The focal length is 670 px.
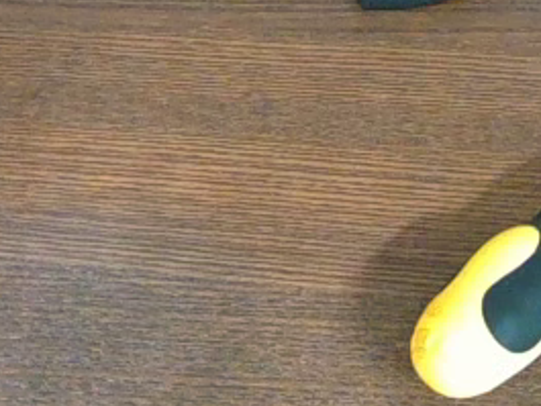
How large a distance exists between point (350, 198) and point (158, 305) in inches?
2.68

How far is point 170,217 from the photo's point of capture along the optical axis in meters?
0.213

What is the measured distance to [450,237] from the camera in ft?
0.666

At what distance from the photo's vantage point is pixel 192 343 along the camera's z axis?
193 millimetres

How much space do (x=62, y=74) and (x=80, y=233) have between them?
0.067m

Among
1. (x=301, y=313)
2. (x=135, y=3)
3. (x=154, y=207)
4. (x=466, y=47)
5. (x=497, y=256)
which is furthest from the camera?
(x=135, y=3)

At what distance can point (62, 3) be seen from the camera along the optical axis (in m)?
0.262

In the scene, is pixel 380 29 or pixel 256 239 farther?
pixel 380 29

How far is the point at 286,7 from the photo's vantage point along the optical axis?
0.253 m

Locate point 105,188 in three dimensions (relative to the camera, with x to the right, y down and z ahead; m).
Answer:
(-0.054, -0.005, 0.220)

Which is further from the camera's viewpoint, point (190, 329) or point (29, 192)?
point (29, 192)

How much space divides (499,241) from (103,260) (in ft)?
0.386

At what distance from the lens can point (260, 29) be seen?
24.9 centimetres

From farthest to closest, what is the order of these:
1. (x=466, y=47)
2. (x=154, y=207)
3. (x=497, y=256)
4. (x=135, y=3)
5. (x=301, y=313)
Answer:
(x=135, y=3)
(x=466, y=47)
(x=154, y=207)
(x=301, y=313)
(x=497, y=256)

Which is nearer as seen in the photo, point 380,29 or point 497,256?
point 497,256

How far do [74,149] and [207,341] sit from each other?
3.28 inches

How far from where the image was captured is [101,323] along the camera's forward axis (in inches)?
7.77

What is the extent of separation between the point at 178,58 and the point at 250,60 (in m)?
0.026

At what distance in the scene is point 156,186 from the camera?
0.718 feet

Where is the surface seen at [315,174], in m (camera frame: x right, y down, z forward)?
(0.015, -0.009, 0.217)

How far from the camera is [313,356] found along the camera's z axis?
18.8 centimetres

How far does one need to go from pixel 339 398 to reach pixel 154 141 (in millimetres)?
105

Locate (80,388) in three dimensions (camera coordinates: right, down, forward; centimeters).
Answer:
(-5.4, 5.3, 18.9)
